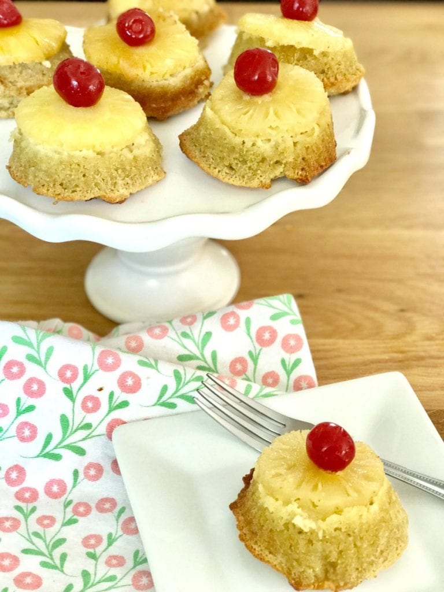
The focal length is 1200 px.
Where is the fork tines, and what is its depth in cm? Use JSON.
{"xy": [240, 413], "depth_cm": 63.0}
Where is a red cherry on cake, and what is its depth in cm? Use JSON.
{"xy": [78, 82], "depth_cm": 62.4}
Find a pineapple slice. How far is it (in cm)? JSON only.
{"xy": [314, 481], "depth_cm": 56.6}
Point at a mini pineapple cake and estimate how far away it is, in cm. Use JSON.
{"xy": [83, 139], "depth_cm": 62.9}
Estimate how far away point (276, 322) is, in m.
0.69
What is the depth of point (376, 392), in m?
0.64
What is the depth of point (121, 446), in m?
0.62
